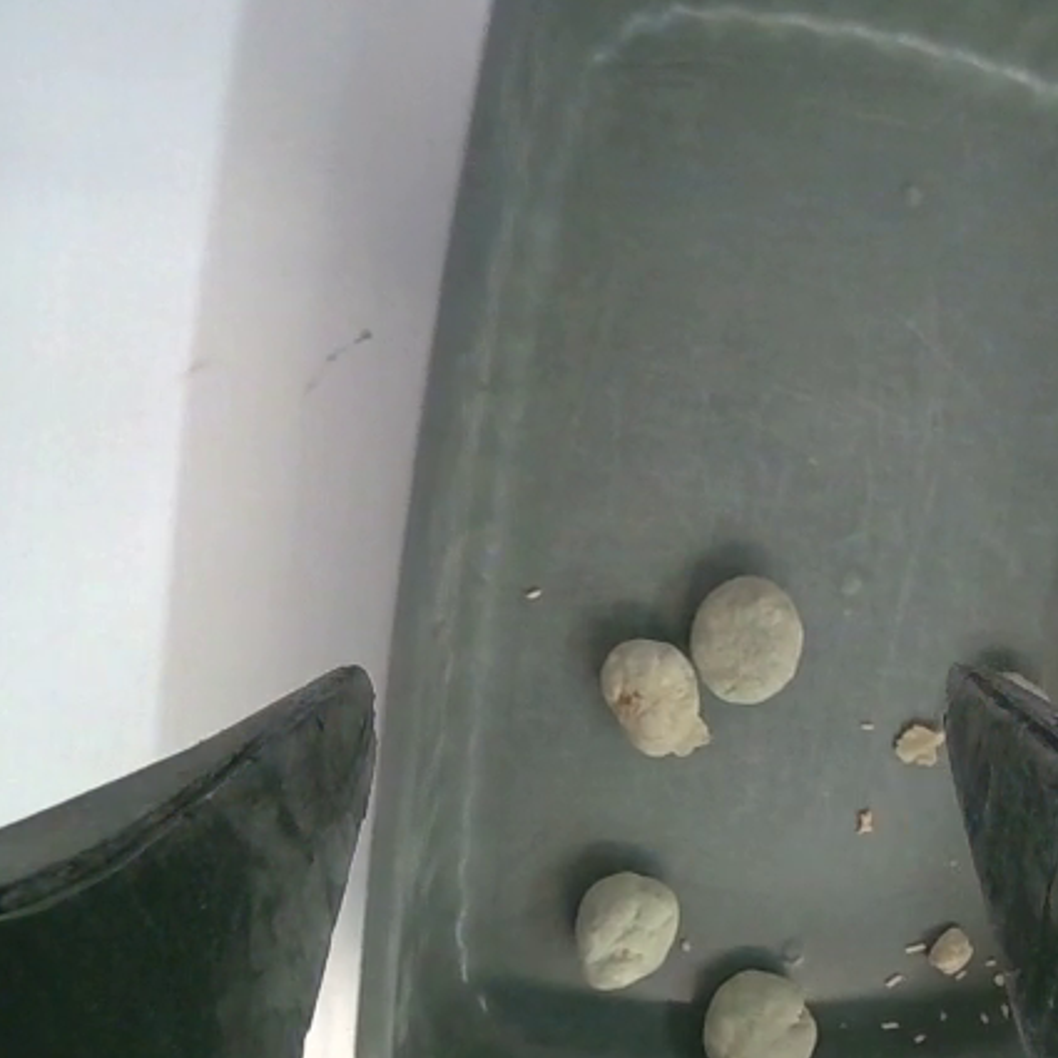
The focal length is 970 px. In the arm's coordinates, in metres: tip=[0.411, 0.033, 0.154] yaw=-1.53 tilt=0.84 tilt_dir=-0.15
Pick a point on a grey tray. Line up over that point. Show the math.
Grey tray: at (972, 307)
Spot straight below the gripper: (569, 612)
Error right in the image ≈ 0.126 m
Error up in the image ≈ 0.092 m
Image right, in the arm's axes = (cos(yaw), sin(yaw)) = (cos(-1.53), sin(-1.53)) = (0.041, -0.999)
Image up, in the arm's axes = (-sin(yaw), cos(yaw)) = (0.999, 0.041)
Move = error right × image right + error up × image up = 0.126 × (0.041, -0.999) + 0.092 × (0.999, 0.041) = (0.097, -0.122) m
New position = tip + move = (0.411, 0.033) + (0.097, -0.122) = (0.508, -0.089) m
Length of the move = √(0.097² + (-0.122)²) = 0.156 m
Lined up to begin with (within 0.02 m)? 0.156 ≥ 0.02, so no
